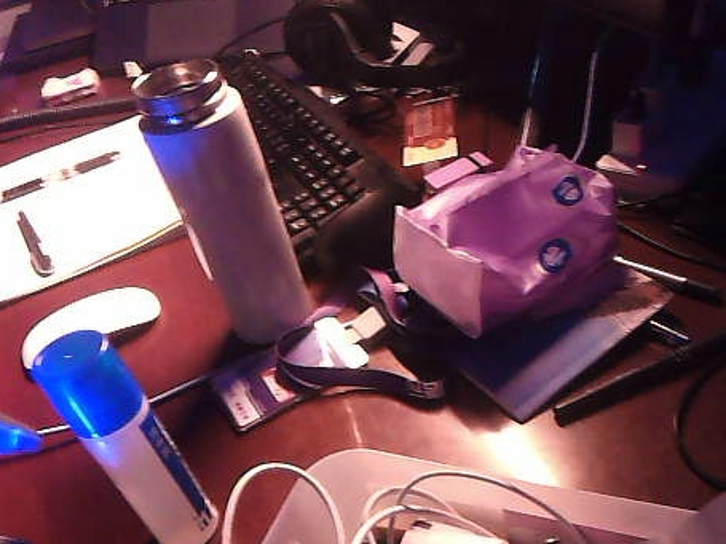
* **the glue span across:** 38 mm
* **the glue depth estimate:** 365 mm
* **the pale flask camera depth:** 474 mm
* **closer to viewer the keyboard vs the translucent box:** the translucent box
